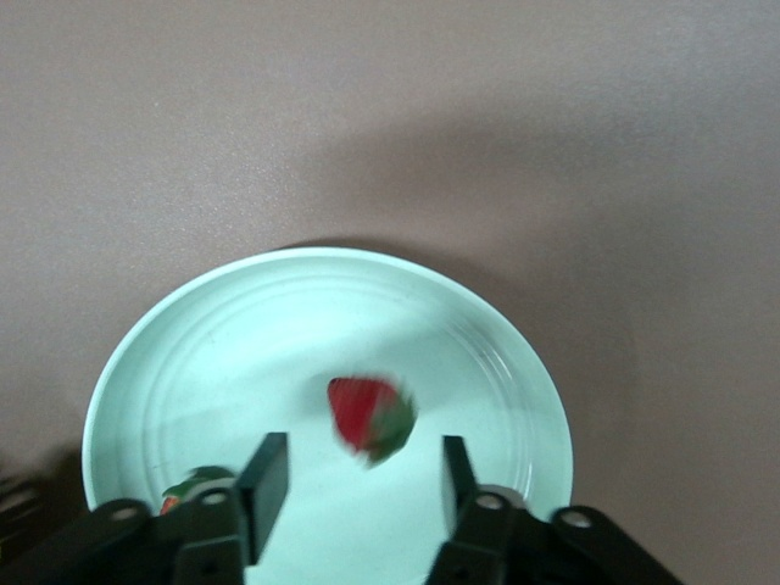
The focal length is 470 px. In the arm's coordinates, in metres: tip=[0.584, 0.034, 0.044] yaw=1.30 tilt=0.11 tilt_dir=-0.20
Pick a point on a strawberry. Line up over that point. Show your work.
Strawberry: at (368, 418)
Spot straight below the gripper: (365, 457)
Offset right in the image ~ 0.002 m
Offset up in the image ~ 0.015 m
Image right, in the arm's axes = (cos(yaw), sin(yaw)) = (cos(1.30), sin(1.30)) = (0.267, 0.964)
Image up, in the arm's axes = (-sin(yaw), cos(yaw)) = (-0.964, 0.267)
Move = offset right * image right + offset up * image up = 0.002 * (0.267, 0.964) + 0.015 * (-0.964, 0.267) = (-0.014, 0.006) m
Goal = tip + move = (0.584, 0.034) + (-0.014, 0.006) = (0.570, 0.040) m
Distance to move = sqrt((-0.014)**2 + 0.006**2) = 0.015 m
Lined up before moving (within 0.02 m)? 0.015 < 0.02, so yes
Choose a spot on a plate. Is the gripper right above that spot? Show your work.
Plate: at (160, 367)
Spot straight below the gripper: (365, 457)
Offset right in the image ~ -0.084 m
Offset up in the image ~ 0.030 m
Image right, in the arm's axes = (cos(yaw), sin(yaw)) = (cos(1.30), sin(1.30)) = (0.267, 0.964)
Image up, in the arm's axes = (-sin(yaw), cos(yaw)) = (-0.964, 0.267)
Move = offset right * image right + offset up * image up = -0.084 * (0.267, 0.964) + 0.030 * (-0.964, 0.267) = (-0.051, -0.073) m
Goal = tip + move = (0.584, 0.034) + (-0.051, -0.073) = (0.533, -0.039) m
Distance to move = sqrt((-0.051)**2 + (-0.073)**2) = 0.089 m
Lined up (within 0.02 m)? 0.089 >= 0.02, so no
